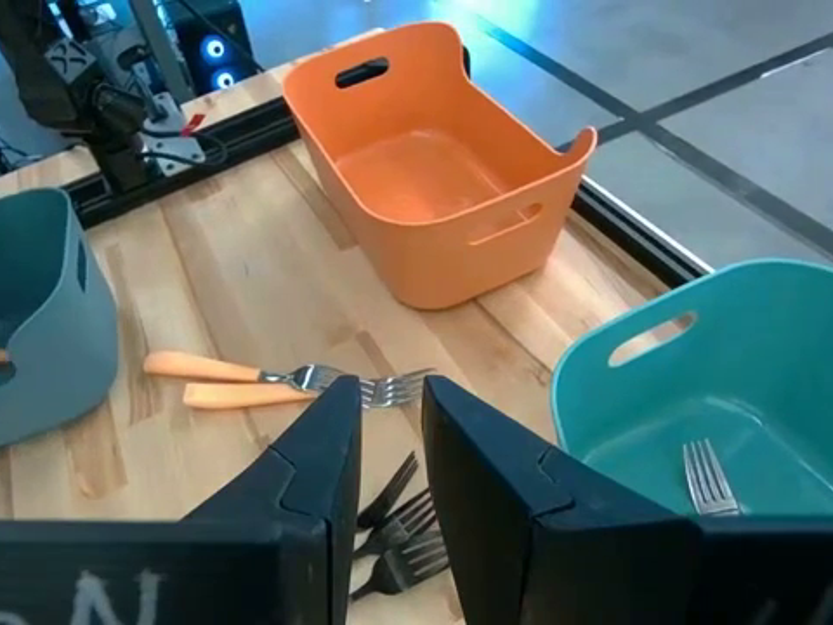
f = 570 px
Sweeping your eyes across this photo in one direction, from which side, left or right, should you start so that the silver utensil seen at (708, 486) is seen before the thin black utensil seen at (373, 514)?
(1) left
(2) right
2
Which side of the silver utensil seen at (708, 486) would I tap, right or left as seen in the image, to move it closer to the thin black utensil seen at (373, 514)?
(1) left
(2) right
2
